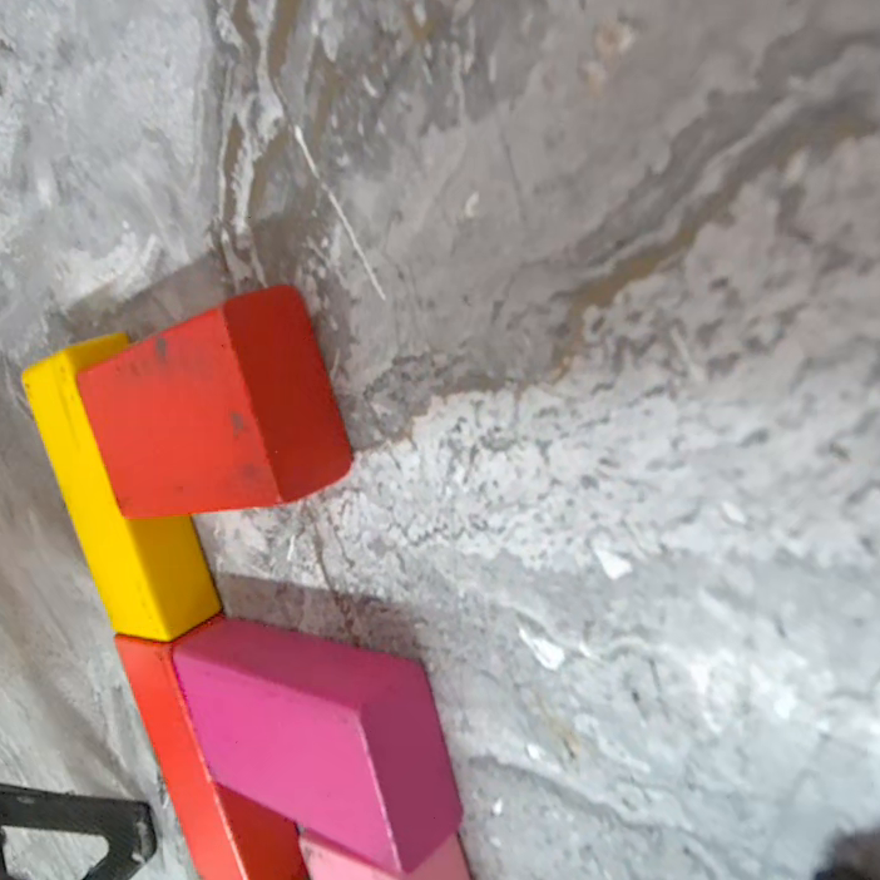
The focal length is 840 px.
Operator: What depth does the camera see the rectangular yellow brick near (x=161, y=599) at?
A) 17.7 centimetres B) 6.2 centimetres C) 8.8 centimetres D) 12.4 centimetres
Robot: A) 17.7 centimetres
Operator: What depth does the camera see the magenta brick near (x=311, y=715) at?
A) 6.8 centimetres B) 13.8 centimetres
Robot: B) 13.8 centimetres
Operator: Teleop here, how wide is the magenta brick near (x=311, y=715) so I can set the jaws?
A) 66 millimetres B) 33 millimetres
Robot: B) 33 millimetres
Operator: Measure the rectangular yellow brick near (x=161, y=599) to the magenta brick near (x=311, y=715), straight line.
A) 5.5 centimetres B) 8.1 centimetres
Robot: A) 5.5 centimetres
